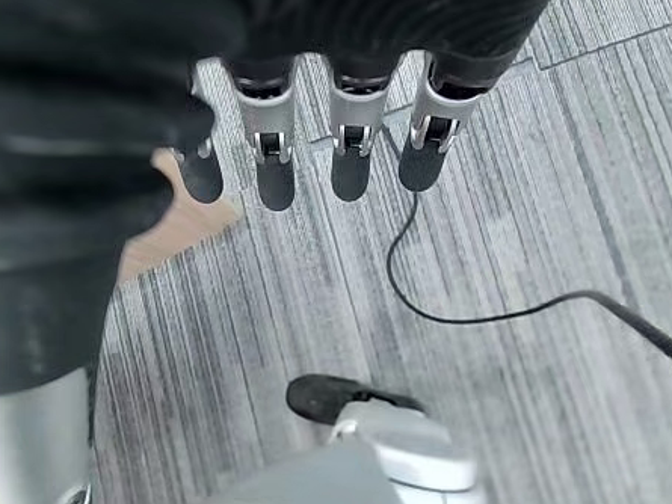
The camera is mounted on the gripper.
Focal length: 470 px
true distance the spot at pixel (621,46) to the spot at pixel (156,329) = 72.2cm.
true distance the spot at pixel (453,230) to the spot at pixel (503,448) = 28.1cm.
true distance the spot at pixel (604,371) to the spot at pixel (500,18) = 62.4cm.
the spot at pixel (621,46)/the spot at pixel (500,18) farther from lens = The spot at pixel (621,46).
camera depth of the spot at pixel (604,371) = 60.7cm.
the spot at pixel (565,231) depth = 64.4cm.
